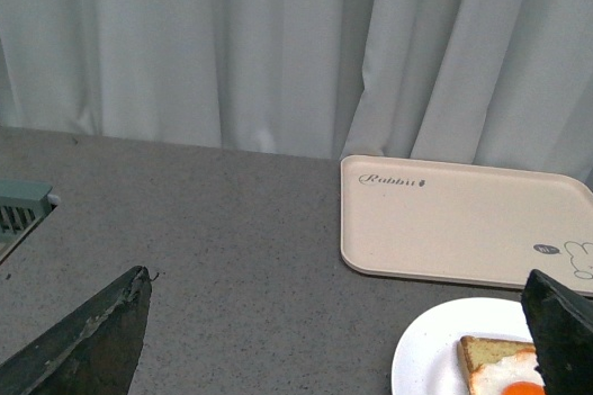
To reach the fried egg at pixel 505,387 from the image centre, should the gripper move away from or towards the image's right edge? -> Towards
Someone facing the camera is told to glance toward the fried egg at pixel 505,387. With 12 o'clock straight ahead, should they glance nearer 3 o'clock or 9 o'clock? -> 9 o'clock
